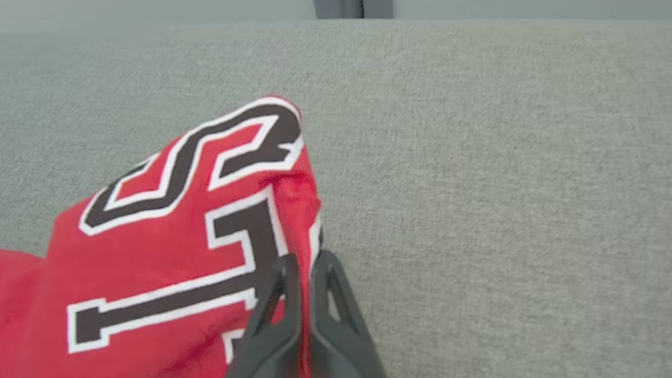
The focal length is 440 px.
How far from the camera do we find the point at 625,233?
0.625ft

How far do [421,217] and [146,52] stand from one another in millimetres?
242

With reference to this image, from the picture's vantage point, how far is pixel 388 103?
247 mm

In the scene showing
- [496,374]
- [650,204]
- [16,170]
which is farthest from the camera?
[16,170]

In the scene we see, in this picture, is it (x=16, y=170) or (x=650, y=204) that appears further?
(x=16, y=170)

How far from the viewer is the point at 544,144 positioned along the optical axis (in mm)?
220

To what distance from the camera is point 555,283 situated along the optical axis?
18.1 centimetres

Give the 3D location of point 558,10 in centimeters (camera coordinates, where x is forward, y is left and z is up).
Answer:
(55.4, -27.1, 21.9)

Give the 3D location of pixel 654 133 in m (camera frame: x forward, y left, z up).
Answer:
(0.217, -0.150, 0.026)

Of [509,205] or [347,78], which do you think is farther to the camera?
[347,78]

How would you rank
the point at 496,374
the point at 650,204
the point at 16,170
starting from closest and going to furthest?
1. the point at 496,374
2. the point at 650,204
3. the point at 16,170

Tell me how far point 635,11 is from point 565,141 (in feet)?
1.454

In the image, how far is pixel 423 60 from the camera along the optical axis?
0.268m

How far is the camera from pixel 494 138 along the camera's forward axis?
8.87 inches

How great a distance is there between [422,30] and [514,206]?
5.56 inches

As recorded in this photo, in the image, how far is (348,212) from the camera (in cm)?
20.9

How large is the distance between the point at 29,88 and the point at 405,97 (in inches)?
11.11

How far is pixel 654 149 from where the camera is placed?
0.695 ft

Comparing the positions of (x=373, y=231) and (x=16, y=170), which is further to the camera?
(x=16, y=170)

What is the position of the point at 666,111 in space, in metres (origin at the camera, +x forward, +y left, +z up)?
(0.223, -0.161, 0.038)

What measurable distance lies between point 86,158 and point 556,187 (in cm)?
25.8

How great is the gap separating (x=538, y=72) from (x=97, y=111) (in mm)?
274

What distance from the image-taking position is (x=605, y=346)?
0.167 m
